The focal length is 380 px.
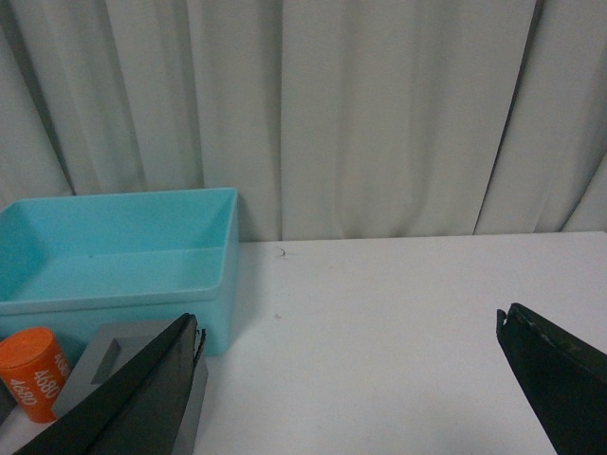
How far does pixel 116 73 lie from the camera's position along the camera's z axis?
481 mm

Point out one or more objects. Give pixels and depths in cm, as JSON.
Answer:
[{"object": "square-recess cube", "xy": [114, 355], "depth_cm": 33.0}, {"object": "box", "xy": [118, 251], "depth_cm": 58.7}, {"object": "cylinder", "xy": [35, 374], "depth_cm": 32.3}]

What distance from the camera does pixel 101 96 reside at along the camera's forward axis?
1.589ft

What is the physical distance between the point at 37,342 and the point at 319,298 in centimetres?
30.7

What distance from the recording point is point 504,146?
1.746 feet

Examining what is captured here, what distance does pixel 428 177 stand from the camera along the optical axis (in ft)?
1.85

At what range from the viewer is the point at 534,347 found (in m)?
0.09

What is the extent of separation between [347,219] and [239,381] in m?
0.31

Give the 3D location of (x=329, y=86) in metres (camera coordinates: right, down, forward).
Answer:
(0.031, -0.181, 0.470)

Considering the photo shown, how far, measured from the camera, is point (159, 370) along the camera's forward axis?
0.08 meters

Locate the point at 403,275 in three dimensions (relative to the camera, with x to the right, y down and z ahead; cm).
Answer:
(14.2, 6.2, 54.0)

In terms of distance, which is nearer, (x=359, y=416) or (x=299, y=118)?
(x=359, y=416)

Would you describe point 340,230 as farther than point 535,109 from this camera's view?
Yes

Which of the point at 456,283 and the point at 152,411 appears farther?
the point at 456,283

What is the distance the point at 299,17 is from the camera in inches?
16.75

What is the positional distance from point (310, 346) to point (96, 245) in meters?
0.38

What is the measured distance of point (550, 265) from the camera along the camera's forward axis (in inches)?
21.83

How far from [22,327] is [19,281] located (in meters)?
0.20
